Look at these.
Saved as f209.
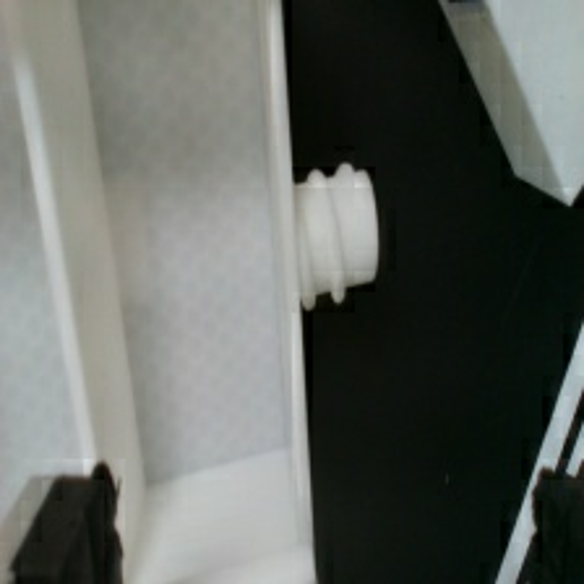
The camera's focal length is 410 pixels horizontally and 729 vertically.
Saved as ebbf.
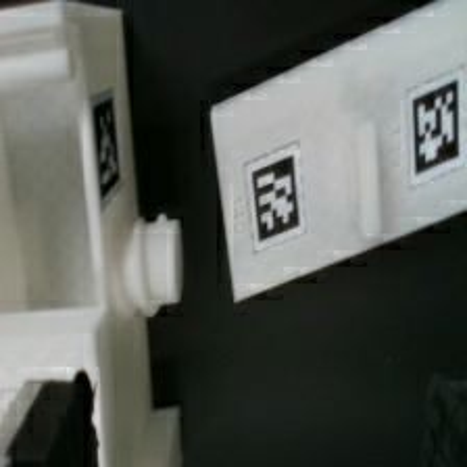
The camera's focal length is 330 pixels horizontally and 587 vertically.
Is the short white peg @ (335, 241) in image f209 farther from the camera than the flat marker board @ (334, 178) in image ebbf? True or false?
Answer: False.
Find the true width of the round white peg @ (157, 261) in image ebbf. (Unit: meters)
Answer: 0.022 metres.
